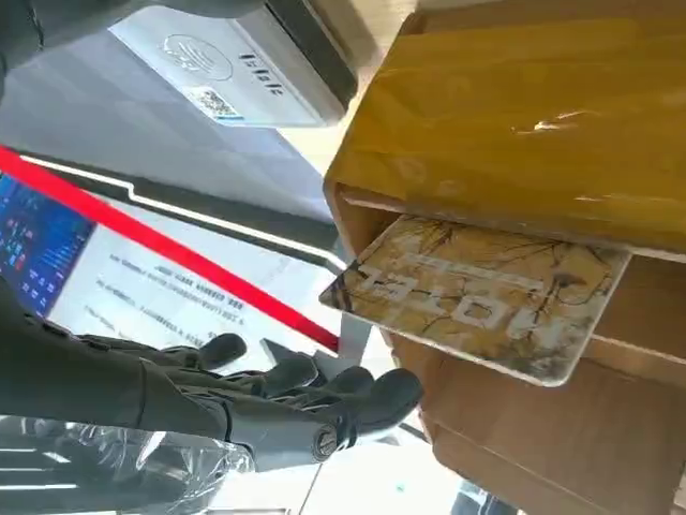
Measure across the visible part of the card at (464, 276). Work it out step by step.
True size ≈ 5.3 cm
Edge pixels: (373, 243), (595, 324)
Size in pixels = √((595 - 373)² + (324 - 243)²) = 236 px
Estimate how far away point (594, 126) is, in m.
0.102
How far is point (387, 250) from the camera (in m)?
0.117
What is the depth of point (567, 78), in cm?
11.1
